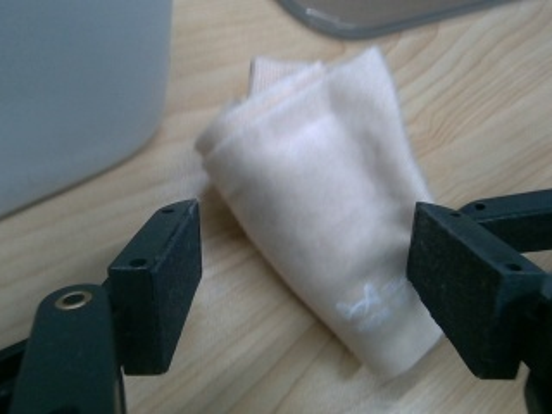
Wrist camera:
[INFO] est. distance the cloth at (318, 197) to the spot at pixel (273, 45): 12.3cm.
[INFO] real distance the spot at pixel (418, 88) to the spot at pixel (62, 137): 17.3cm.
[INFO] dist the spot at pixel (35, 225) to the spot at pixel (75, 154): 2.6cm.
